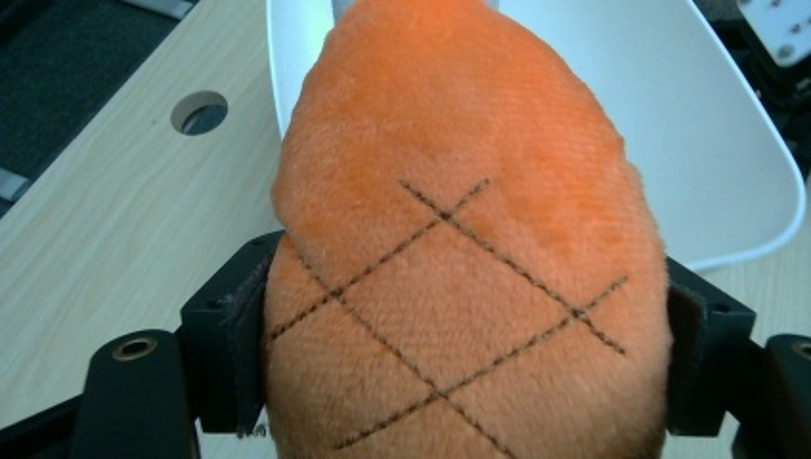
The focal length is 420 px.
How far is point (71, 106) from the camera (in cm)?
121.0
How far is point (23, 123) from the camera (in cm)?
118.8
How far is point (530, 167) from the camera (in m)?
0.063
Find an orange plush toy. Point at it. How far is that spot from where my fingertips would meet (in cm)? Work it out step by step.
Where the fingertips would meet: pixel (443, 253), depth ≈ 11.2 cm
Orange plush toy: pixel (469, 331), depth ≈ 5.9 cm
Ahead = object depth − fingertip depth = 5.9 − 11.2 = -5.3 cm
Right of the fingertips ≈ -0.1 cm
Down from the fingertips ≈ 0.8 cm
Distance = √(ahead² + right² + down²) = √((-5.3)² + (-0.1)² + 0.8²) = 5.4 cm
